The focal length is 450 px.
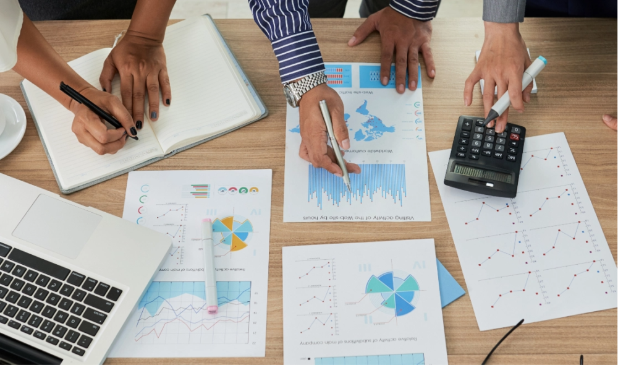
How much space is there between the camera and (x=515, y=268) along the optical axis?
766 millimetres

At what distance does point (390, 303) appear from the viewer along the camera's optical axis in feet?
2.44

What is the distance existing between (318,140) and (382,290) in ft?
0.96

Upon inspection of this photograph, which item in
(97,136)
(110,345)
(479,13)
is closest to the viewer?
(110,345)

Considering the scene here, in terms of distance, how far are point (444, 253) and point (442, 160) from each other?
0.19 meters

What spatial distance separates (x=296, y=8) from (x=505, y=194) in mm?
523

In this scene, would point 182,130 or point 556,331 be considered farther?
point 182,130

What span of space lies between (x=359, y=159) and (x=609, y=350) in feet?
1.69

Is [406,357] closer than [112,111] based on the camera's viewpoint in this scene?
Yes

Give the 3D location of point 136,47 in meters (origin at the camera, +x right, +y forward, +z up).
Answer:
(-0.37, 0.95, 0.29)

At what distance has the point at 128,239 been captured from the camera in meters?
0.78

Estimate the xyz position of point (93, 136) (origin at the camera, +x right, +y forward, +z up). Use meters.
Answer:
(-0.41, 0.85, 0.09)

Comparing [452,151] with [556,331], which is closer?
[556,331]

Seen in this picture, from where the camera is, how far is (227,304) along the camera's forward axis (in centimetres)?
75

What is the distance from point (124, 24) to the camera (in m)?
1.03

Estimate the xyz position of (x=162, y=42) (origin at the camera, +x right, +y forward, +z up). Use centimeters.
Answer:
(-32, 99, 31)

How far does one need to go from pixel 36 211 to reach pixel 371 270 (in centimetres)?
60

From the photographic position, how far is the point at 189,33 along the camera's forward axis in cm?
100

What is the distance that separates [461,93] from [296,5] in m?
0.38

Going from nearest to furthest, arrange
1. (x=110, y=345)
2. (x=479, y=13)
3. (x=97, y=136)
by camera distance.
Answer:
(x=110, y=345) → (x=97, y=136) → (x=479, y=13)

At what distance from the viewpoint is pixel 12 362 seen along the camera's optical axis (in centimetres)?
69

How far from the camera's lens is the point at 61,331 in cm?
70

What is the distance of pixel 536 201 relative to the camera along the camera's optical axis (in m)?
0.82
